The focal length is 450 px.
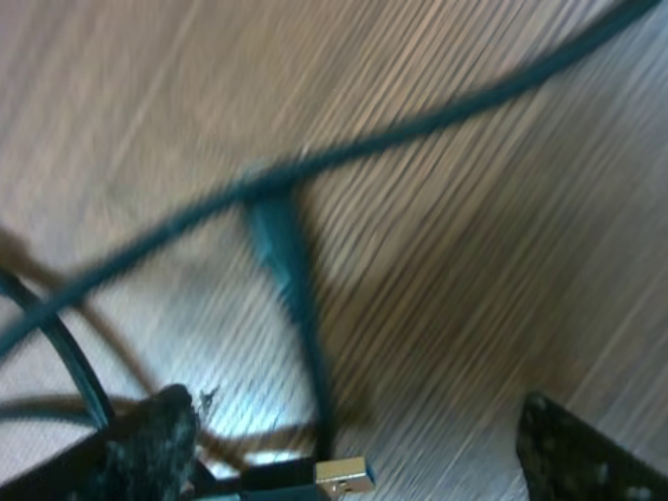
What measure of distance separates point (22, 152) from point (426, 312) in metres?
0.151

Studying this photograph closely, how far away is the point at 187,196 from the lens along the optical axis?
0.474ft

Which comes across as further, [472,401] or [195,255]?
[195,255]

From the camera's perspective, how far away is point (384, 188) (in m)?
0.126

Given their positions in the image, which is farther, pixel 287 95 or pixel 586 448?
pixel 287 95

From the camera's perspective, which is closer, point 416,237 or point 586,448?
point 586,448

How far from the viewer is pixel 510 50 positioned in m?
0.117

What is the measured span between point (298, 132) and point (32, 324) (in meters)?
0.114

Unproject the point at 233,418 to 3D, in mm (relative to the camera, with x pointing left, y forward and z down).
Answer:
(30, 136, 50)

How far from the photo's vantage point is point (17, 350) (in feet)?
0.531

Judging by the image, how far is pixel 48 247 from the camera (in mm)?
160

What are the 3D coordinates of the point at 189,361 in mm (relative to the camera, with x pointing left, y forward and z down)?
(44, 141, 34)

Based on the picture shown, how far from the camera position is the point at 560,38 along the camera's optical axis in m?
0.113

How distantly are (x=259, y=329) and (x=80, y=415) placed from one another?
0.233 ft

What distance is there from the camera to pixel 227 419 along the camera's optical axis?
13.7 centimetres

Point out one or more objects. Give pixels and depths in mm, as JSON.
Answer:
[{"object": "silver-tipped plug", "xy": [348, 476], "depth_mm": 115}]

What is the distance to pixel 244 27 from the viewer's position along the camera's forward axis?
5.55 inches

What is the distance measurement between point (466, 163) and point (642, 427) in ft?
0.258
